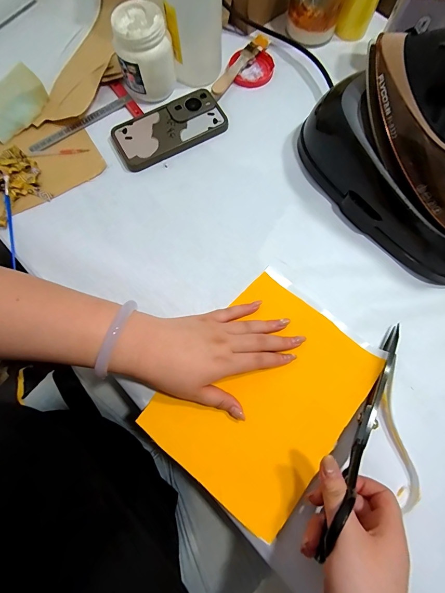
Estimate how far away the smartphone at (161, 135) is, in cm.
44.6
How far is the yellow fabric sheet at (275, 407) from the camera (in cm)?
35.0
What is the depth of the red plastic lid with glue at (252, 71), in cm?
47.4
